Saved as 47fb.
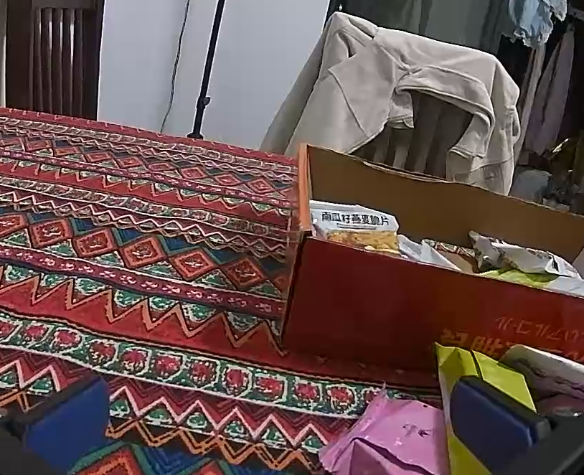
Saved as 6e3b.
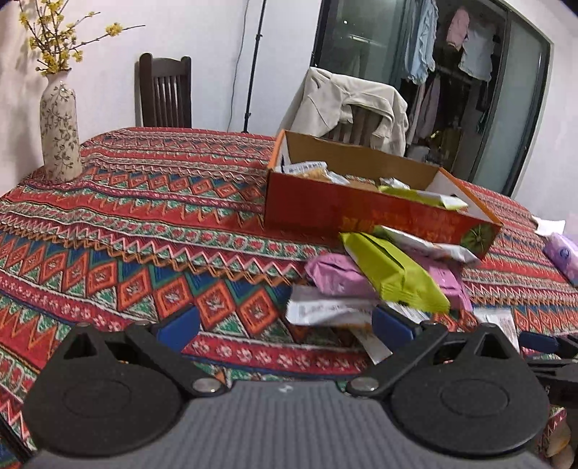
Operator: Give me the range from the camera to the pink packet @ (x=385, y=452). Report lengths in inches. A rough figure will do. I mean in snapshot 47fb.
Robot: Approx. 8 in.
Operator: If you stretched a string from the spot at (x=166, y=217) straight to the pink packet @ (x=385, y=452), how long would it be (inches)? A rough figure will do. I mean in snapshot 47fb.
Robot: Approx. 11 in.
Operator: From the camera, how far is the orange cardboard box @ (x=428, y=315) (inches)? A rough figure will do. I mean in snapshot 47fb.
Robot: Approx. 11 in.
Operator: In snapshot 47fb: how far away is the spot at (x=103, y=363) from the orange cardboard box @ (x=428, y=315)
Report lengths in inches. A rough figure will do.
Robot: Approx. 7 in.
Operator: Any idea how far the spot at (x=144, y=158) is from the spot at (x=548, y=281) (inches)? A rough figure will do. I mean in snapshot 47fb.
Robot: Approx. 17 in.
